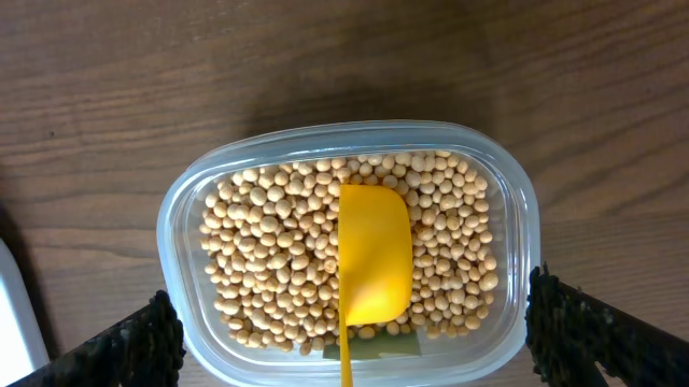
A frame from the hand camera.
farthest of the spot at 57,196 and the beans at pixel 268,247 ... the spot at 57,196
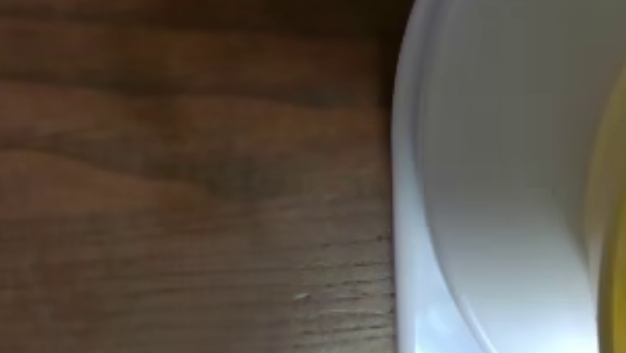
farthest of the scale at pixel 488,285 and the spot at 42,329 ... the spot at 42,329
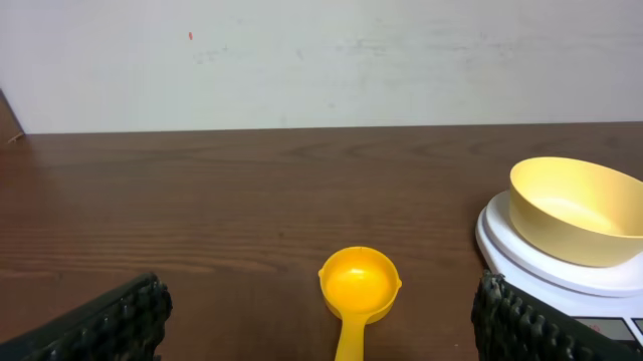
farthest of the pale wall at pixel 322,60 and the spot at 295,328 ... the pale wall at pixel 322,60
